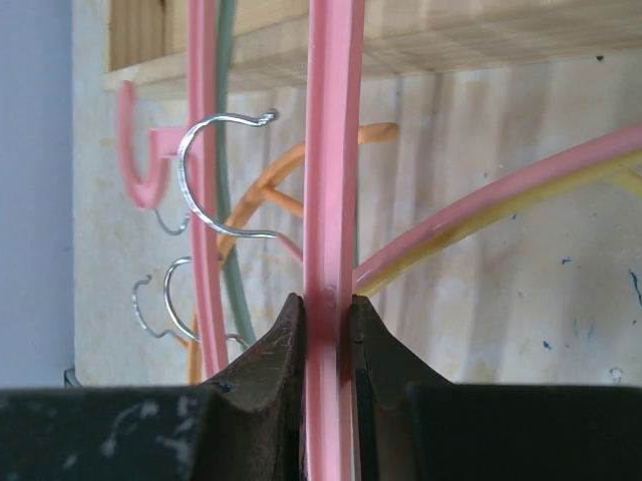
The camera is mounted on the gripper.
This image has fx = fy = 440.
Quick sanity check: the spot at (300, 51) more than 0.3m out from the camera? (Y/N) N
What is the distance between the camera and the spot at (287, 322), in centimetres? 11.3cm
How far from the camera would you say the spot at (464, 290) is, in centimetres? 19.7cm
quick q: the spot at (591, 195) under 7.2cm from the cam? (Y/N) N
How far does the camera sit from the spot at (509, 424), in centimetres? 3.1cm
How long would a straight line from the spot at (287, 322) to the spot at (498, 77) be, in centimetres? 14.1cm
